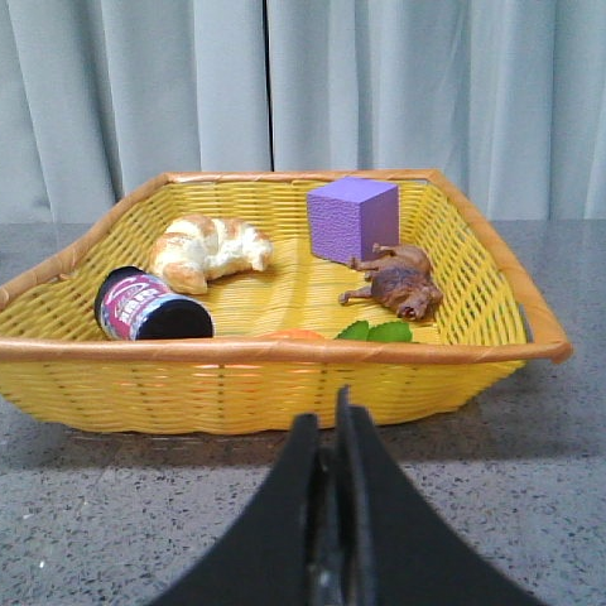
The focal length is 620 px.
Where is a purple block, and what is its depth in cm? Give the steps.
Position in the image: (352, 217)
Edge pixels: (308, 220), (398, 220)
Apparent span = 398 - 308 = 90 px
Physical span ≈ 8.0 cm
Distance = focal length × physical span / apparent span = 620 × 8.0 / 90 = 55.1 cm
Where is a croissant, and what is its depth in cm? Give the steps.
Position in the image: (208, 249)
Edge pixels: (194, 215), (217, 277)
Apparent span = √((217 - 194)² + (277 - 215)²) = 66 px
Physical span ≈ 5.6 cm
Distance = focal length × physical span / apparent span = 620 × 5.6 / 66 = 52.6 cm
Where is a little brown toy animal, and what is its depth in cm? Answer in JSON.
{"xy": [400, 283], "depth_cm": 43.9}
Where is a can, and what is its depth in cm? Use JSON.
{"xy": [149, 309], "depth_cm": 34.6}
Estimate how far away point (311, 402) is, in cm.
28.8
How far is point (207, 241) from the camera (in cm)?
50.6
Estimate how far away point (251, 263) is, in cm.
51.5
